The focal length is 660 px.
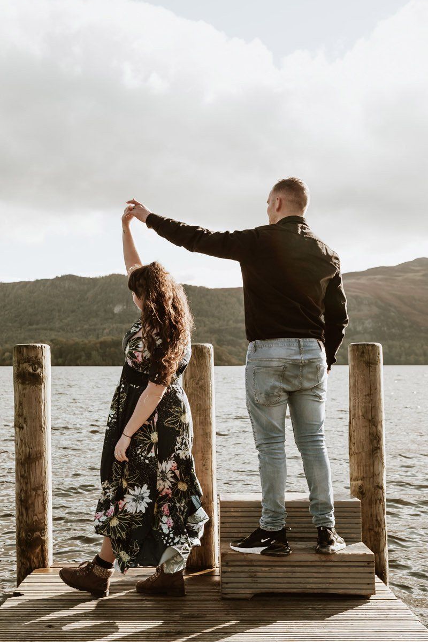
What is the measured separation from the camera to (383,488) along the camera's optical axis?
613cm

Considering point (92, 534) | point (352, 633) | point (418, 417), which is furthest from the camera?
point (418, 417)

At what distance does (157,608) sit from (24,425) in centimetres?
193

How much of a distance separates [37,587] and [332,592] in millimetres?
2251

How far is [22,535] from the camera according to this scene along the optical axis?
5.53 metres

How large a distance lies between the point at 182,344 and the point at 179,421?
0.63 m

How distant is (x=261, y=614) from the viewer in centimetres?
446

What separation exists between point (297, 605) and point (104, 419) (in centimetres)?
2869

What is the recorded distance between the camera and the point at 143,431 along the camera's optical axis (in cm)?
464

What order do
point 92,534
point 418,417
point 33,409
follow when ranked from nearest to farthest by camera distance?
point 33,409 < point 92,534 < point 418,417

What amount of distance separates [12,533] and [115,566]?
6000 millimetres

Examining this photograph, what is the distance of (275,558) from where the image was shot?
465cm

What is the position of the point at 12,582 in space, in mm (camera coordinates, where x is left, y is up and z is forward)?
(2573, -3341, 8164)

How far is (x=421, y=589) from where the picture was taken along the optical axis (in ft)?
28.5

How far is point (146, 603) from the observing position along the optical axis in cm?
464

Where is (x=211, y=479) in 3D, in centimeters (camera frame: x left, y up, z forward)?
(3, -138, 567)

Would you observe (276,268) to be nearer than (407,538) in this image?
Yes

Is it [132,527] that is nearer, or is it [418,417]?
[132,527]

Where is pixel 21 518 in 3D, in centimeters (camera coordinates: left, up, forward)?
(166, -170, 552)

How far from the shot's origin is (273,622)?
14.2 ft

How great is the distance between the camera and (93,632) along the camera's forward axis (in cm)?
410

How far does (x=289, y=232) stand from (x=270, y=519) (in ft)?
6.70

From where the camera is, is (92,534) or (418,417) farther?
(418,417)
